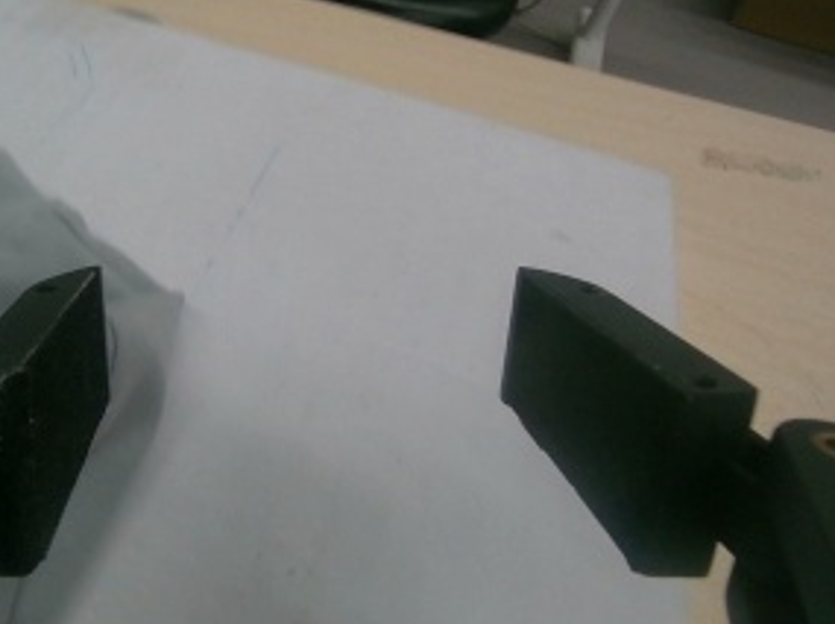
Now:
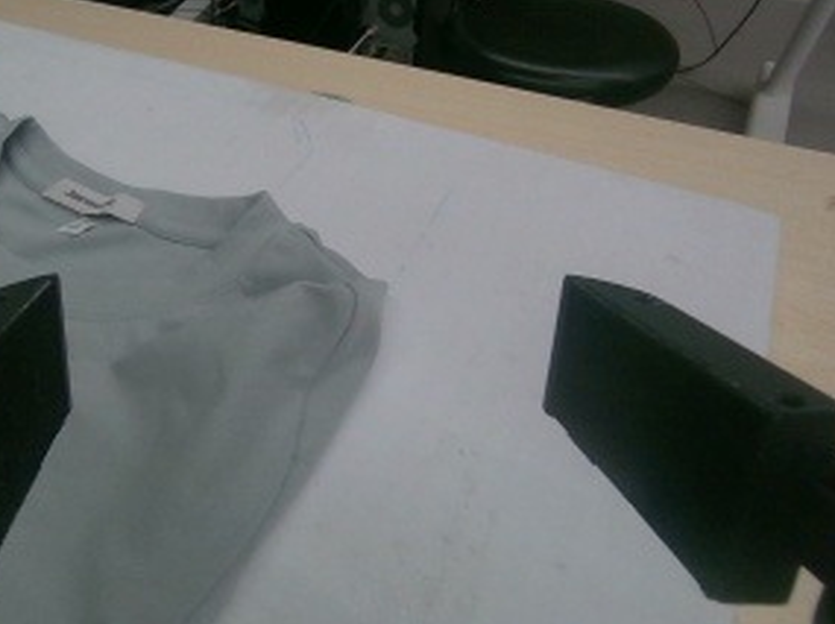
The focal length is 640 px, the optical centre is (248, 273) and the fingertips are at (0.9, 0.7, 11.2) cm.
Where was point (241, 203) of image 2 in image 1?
out of view
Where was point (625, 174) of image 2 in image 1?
[496, 122]
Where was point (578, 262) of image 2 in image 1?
[447, 244]
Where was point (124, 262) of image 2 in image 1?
out of view
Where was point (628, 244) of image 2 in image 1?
[506, 217]
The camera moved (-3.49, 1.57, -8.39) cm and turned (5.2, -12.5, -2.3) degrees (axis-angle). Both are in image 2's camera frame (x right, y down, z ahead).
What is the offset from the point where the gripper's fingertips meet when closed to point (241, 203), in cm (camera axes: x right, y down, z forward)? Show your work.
In image 1: out of view, so can't triangulate
Depth ~ 28.3 cm
Right of the camera = (x - centre x) * depth / focal length = (241 - 248) * 28.3 / 640 = -0.3 cm
Down from the camera = (y - centre y) * depth / focal length = (203 - 273) * 28.3 / 640 = -3.1 cm
From the fingertips = (right, down, depth) - fingertips = (-0.3, -3.1, 28.3) - (0.9, 0.7, 11.2) = (-1.2, -3.8, 17.1) cm
Between the fingers? no
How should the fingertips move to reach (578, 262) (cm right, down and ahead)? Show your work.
In image 1: (447, 244)
Lens distortion: small
With the camera's turn undone = (447, 244) rotated by (-5.2, 12.5, 2.3) degrees = (614, 314)
Parallax in y = 314 - 262 = 52 px
Pixels from centre = 314 - 273 = 41 px
Depth = (focal length * move down - pixels from centre * move ahead) / parallax = (640 * 1.57 - 41 * (-8.39)) / 52 = (1004.8 - (-343.99)) / 52 = 1348.79 / 52 = 25.9 cm
Right of the camera = (x - centre x) * depth / focal length = (578 - 248) * 25.9 / 640 = 13.4 cm
Down from the camera = (y - centre y) * depth / focal length = (262 - 273) * 25.9 / 640 = -0.4 cm
From the fingertips = (right, down, depth) - fingertips = (13.4, -0.4, 25.9) - (0.9, 0.7, 11.2) = (12.5, -1.1, 14.7) cm
Between the fingers? no
